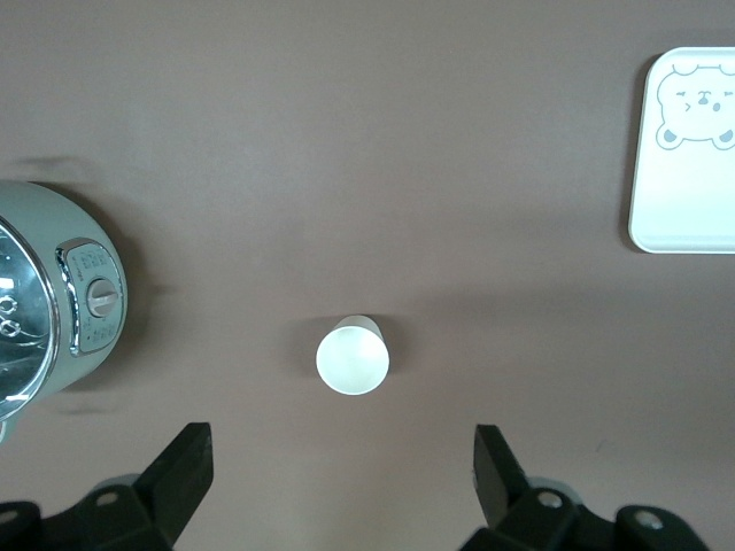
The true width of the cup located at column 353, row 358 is 3.2 in.
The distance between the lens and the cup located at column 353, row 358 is 18.4 in.
